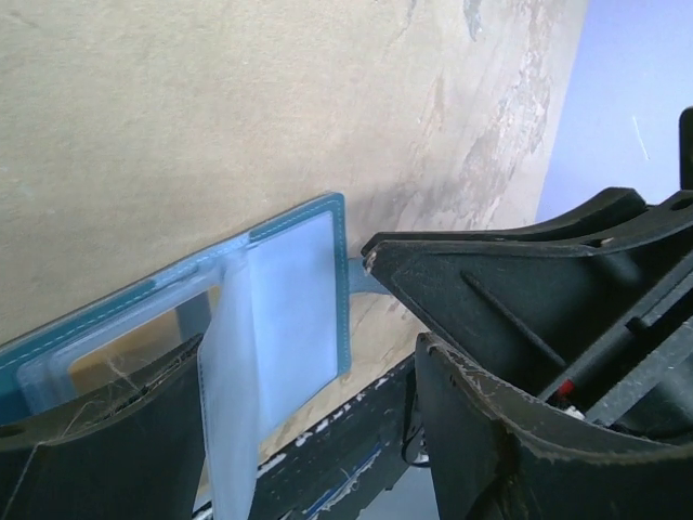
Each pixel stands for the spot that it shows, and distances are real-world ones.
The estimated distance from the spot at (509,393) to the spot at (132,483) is 7 centimetres.
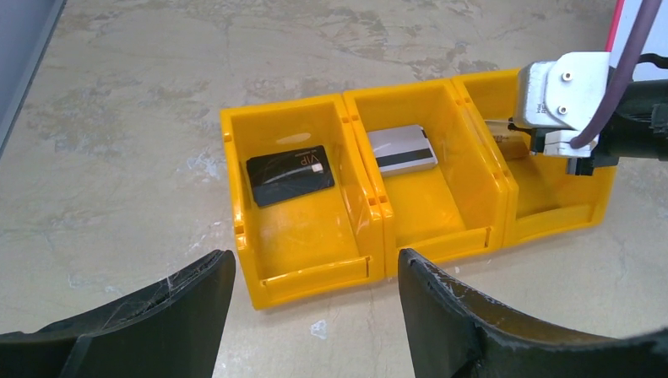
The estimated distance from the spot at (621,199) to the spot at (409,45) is 33 centimetres.
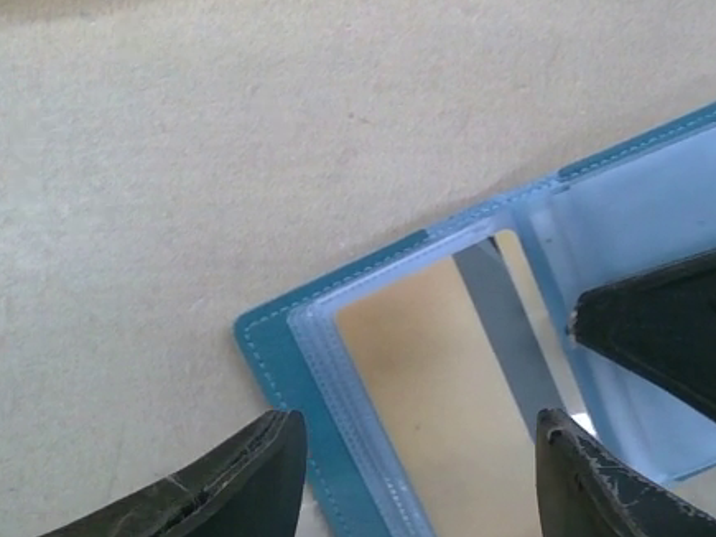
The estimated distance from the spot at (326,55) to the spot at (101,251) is 8 centimetres.
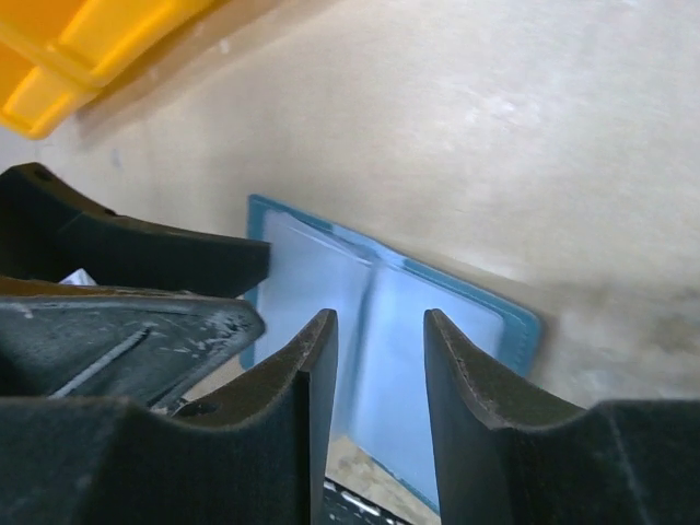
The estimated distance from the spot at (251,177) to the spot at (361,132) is 8 centimetres.
